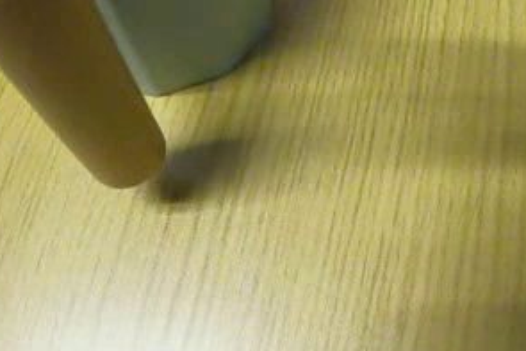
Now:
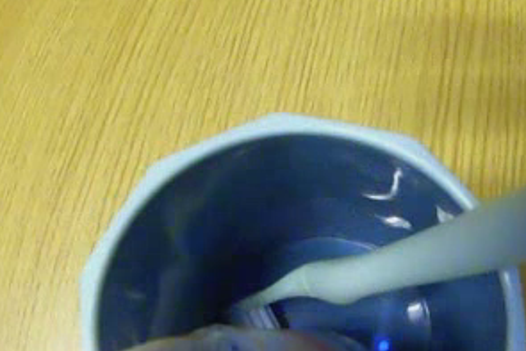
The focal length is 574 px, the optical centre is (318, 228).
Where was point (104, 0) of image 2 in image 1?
out of view
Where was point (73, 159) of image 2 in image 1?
out of view
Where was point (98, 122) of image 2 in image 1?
out of view
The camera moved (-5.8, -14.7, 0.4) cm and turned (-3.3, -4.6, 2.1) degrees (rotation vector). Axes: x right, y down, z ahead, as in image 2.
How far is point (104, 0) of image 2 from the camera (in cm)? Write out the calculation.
Same point in image 1: out of view, so can't triangulate
Depth ≈ 23.2 cm
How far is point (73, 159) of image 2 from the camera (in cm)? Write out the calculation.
Same point in image 1: out of view, so can't triangulate
Depth ≈ 21.1 cm
